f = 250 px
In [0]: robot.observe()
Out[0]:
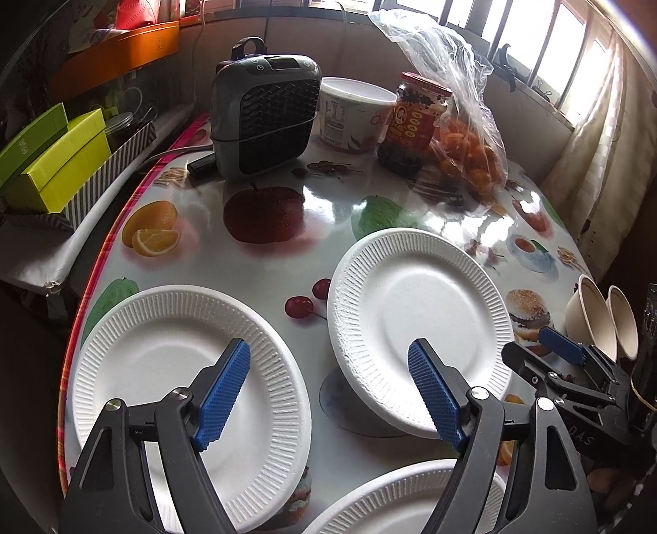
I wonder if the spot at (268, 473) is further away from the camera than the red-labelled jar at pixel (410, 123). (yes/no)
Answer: No
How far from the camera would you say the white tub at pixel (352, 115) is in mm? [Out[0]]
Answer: 272 mm
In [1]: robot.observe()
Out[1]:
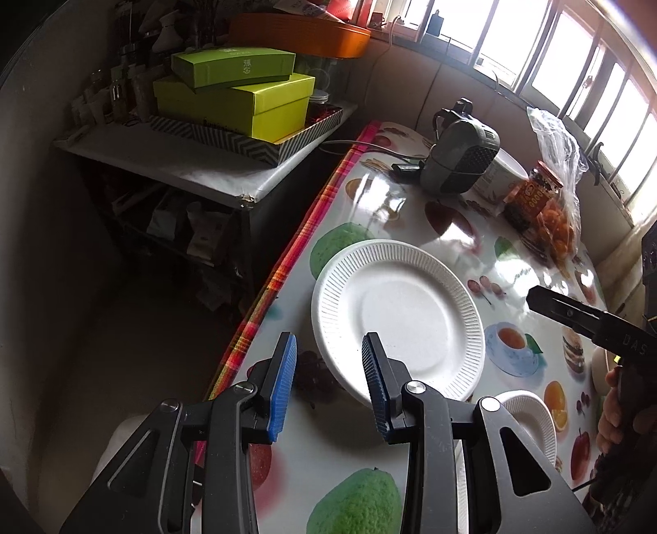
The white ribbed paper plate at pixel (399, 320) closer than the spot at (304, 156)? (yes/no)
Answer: Yes
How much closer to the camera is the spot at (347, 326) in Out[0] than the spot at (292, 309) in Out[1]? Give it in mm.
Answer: 52 mm
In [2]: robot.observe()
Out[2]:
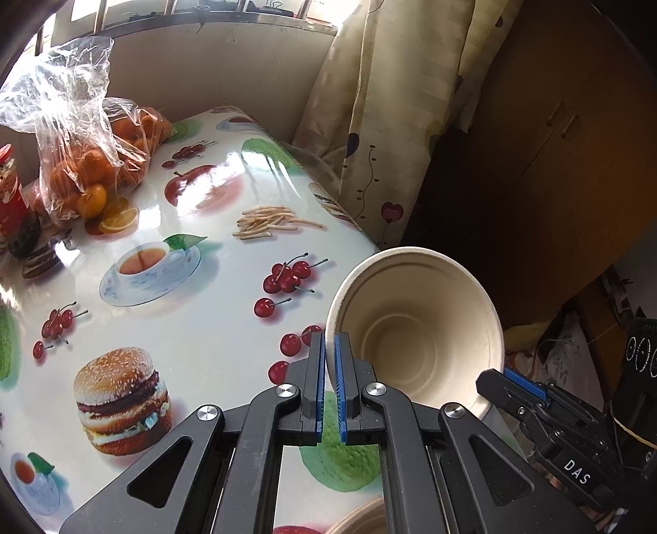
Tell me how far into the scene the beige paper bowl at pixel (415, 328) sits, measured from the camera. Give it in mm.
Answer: 186 mm
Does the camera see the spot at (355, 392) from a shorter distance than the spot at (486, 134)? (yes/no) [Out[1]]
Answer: Yes
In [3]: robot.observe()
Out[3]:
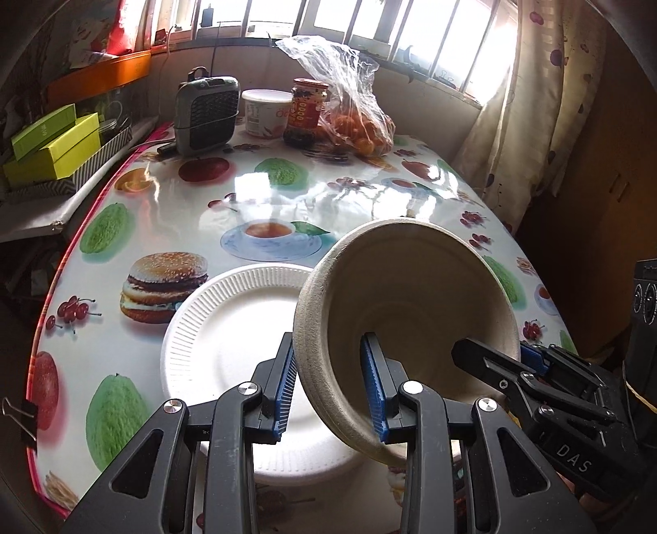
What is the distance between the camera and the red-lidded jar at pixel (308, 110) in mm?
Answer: 384 mm
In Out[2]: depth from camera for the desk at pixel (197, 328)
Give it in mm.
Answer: 184 mm
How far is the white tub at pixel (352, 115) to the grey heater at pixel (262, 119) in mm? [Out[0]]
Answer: 136 mm
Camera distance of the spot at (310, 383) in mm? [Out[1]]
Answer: 181 mm
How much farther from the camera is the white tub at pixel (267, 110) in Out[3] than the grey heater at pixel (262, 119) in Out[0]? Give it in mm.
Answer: 204 mm
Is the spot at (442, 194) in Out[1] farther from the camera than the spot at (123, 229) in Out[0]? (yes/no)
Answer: Yes
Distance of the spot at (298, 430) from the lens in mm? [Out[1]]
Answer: 160 mm
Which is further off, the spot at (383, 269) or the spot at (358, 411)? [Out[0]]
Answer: The spot at (383, 269)
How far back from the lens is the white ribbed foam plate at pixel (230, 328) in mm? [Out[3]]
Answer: 192 mm
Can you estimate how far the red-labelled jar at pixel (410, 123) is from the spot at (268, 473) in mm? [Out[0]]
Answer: 352 mm
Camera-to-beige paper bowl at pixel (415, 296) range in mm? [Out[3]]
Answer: 160 mm
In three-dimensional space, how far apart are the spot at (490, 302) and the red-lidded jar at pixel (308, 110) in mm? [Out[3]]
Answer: 423 mm
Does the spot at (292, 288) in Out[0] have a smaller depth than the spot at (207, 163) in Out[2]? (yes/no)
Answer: Yes
